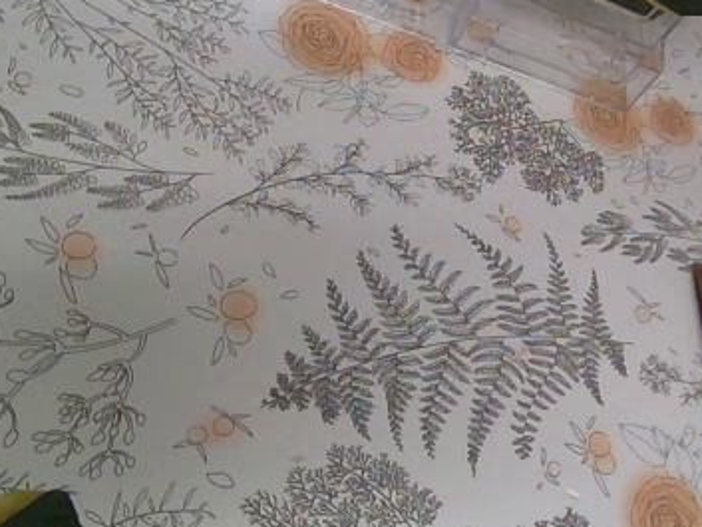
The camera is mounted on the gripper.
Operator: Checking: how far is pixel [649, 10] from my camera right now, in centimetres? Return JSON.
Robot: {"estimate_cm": 35.5}
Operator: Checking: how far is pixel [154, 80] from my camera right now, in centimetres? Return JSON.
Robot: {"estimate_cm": 30.9}
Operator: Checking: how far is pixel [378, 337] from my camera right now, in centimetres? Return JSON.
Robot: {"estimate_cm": 29.9}
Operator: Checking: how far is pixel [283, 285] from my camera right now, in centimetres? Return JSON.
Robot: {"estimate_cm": 29.5}
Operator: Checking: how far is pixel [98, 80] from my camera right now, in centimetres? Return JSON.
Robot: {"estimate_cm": 30.3}
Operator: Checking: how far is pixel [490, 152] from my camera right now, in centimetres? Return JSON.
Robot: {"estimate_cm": 34.6}
